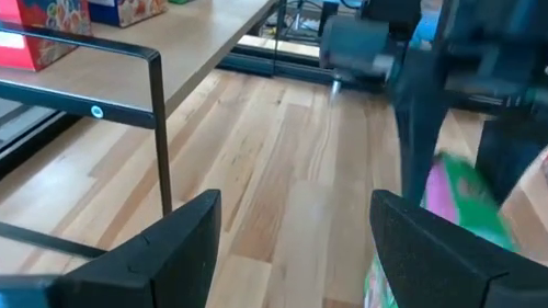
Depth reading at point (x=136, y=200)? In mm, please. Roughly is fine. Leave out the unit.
342

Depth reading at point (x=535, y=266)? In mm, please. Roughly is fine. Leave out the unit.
64

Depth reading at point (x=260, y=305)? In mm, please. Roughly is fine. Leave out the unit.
269

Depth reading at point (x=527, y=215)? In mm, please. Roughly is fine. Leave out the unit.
385

